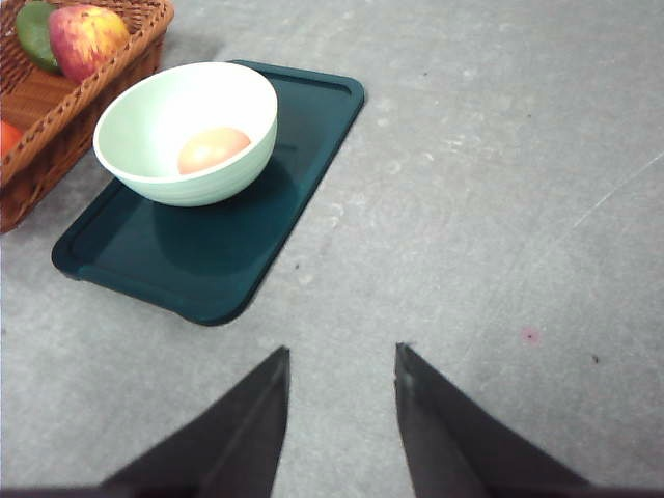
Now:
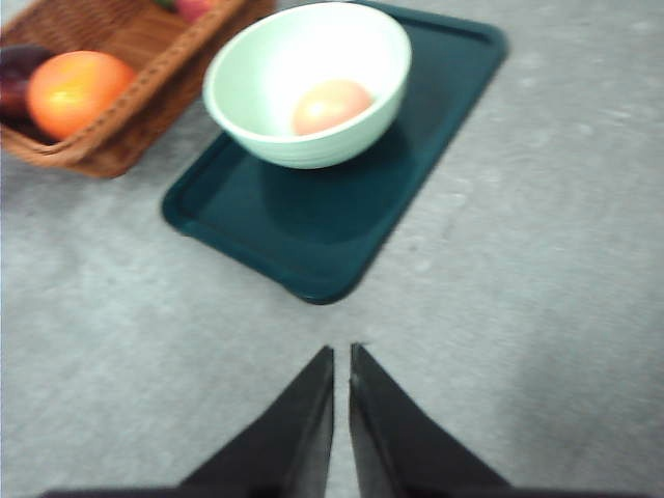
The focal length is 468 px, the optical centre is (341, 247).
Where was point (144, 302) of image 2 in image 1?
[39, 347]
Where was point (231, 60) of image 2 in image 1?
[116, 115]
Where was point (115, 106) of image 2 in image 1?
[1, 164]
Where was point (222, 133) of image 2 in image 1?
[113, 181]
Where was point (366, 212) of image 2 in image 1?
[253, 239]
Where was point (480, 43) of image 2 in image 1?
[343, 92]
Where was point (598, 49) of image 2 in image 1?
[435, 93]
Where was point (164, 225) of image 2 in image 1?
[56, 273]
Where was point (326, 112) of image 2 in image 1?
[208, 155]
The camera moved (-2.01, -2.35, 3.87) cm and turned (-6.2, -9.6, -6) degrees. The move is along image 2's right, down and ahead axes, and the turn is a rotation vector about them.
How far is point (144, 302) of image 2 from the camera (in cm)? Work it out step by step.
Same point in image 1: (39, 347)
Lens distortion: small
With the camera's turn undone = (39, 347) rotated by (6.2, 9.6, 6) degrees = (138, 264)
Disparity in y = 264 - 302 = -38 px
Pixels from centre = 264 - 247 = 17 px
Depth = (focal length * move down - pixels from centre * move ahead) / disparity = (468 * (-2.35) - 17 * 3.87) / (-38) = (-1099.8 - 65.79) / (-38) = -1165.59 / (-38) = 30.7 cm
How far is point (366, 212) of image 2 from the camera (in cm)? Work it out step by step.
Same point in image 1: (253, 239)
Lens distortion: small
With the camera's turn undone = (253, 239) rotated by (6.2, 9.6, 6) degrees = (336, 184)
Disparity in x = 336 - 366 = -30 px
Pixels from centre = 336 - 341 = -5 px
Depth = (focal length * move right - pixels from centre * move ahead) / disparity = (468 * (-2.01) - (-5) * 3.87) / (-30) = (-940.68 - (-19.35)) / (-30) = -921.33 / (-30) = 30.7 cm
